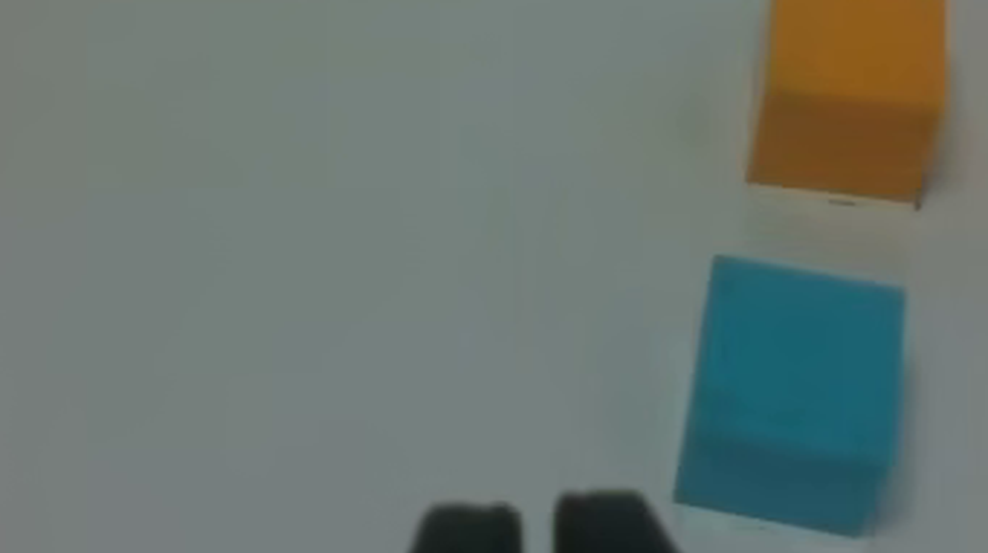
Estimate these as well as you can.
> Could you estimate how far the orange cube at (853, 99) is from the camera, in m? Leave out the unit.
0.393
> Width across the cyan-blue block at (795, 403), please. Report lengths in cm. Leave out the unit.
4.1
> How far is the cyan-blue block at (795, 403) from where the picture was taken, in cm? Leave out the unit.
35.0
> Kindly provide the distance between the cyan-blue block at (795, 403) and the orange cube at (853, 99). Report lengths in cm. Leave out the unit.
7.8
